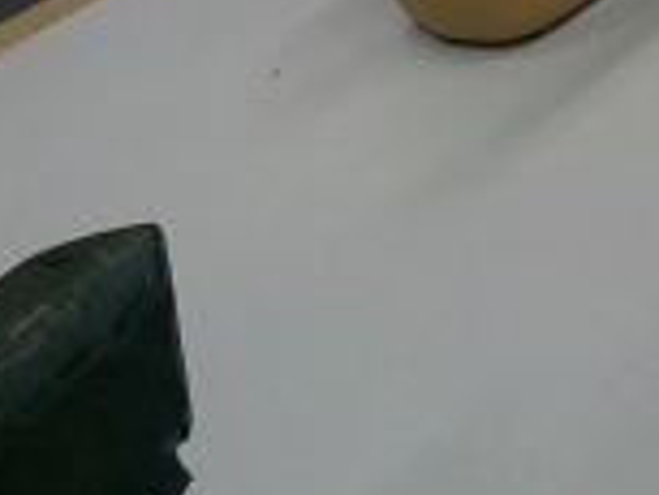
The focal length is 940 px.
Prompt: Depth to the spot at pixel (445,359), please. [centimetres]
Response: Roughly 19.5 centimetres.

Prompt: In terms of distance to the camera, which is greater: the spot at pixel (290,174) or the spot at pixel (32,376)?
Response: The spot at pixel (290,174).

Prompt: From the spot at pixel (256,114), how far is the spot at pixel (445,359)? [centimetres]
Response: Roughly 13.9 centimetres.

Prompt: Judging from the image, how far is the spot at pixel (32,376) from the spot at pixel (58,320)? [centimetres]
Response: Roughly 0.6 centimetres.

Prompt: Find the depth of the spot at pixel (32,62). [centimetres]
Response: Roughly 40.7 centimetres.

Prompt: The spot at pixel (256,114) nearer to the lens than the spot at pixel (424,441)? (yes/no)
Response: No.

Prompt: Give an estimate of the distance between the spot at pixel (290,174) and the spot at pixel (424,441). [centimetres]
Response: Roughly 11.3 centimetres.

